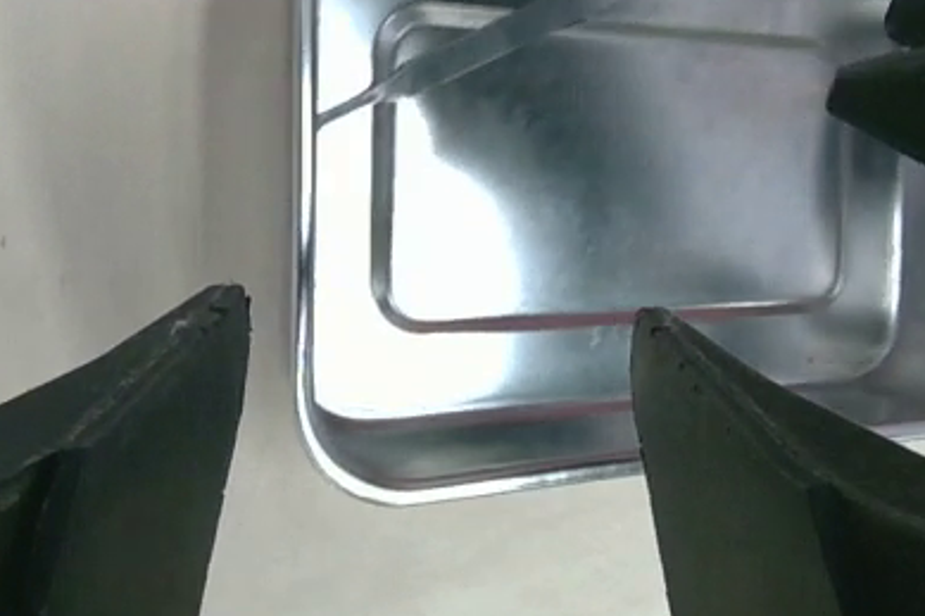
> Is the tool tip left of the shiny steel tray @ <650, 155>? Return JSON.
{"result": true}
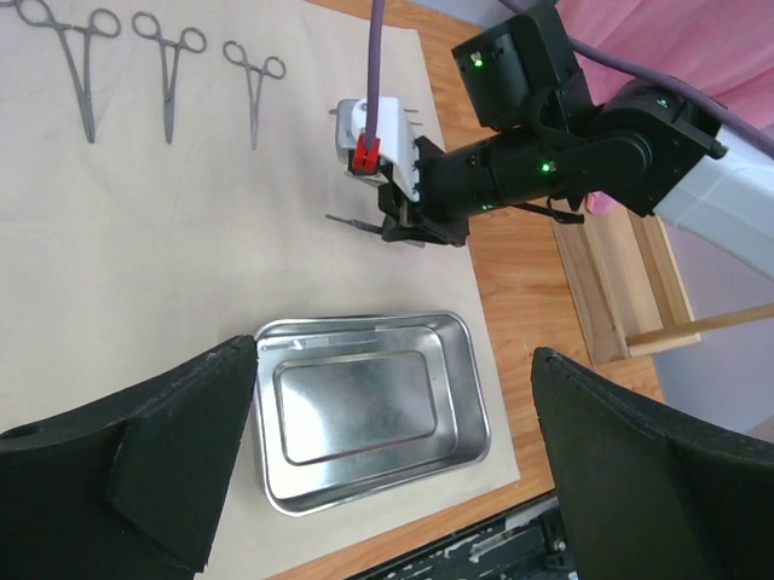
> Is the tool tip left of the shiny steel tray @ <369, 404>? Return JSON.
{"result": false}
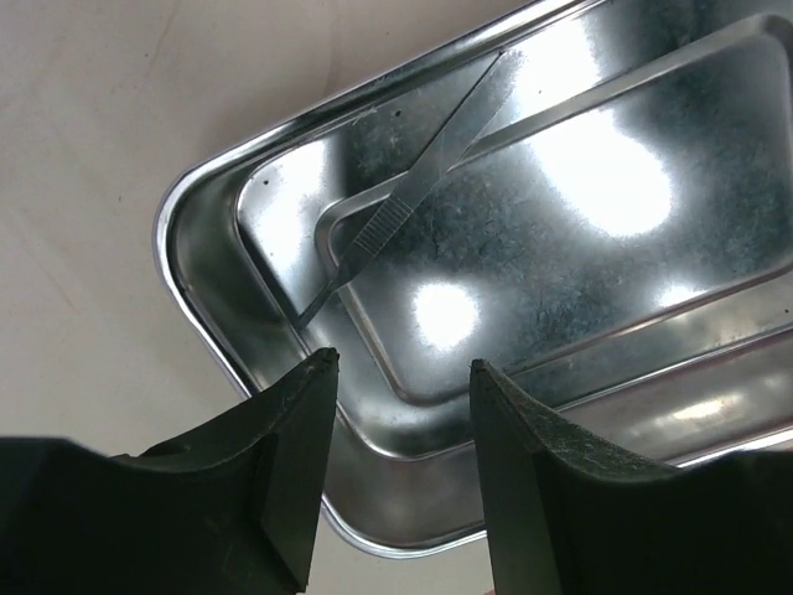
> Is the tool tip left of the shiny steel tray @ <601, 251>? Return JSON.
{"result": true}
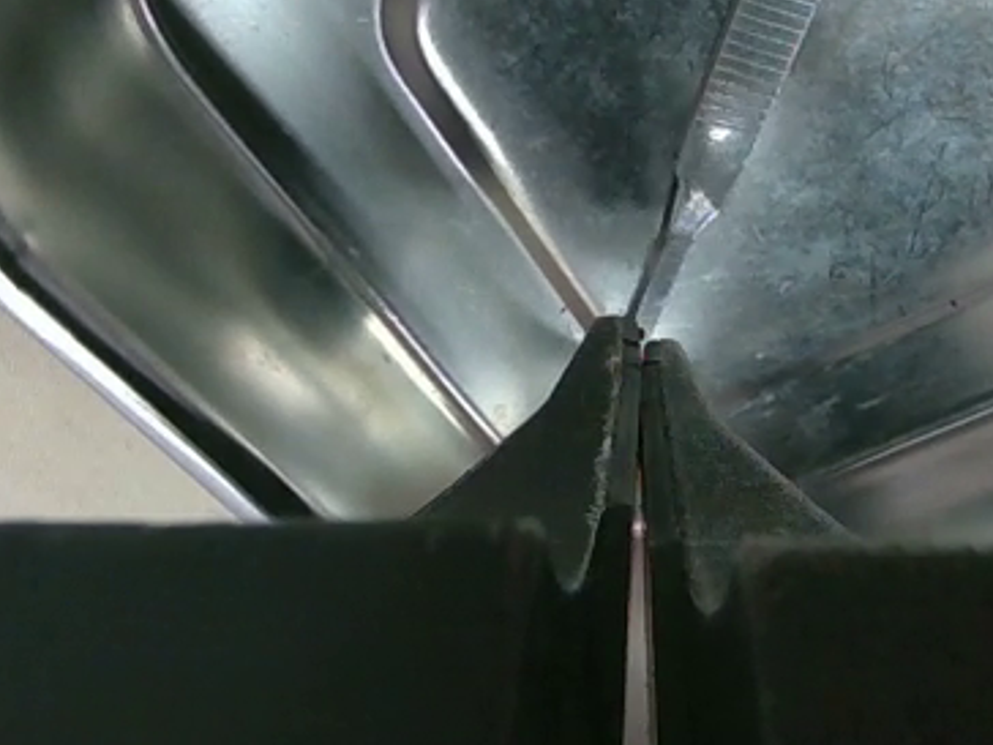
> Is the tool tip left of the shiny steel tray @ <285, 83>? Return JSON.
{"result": false}
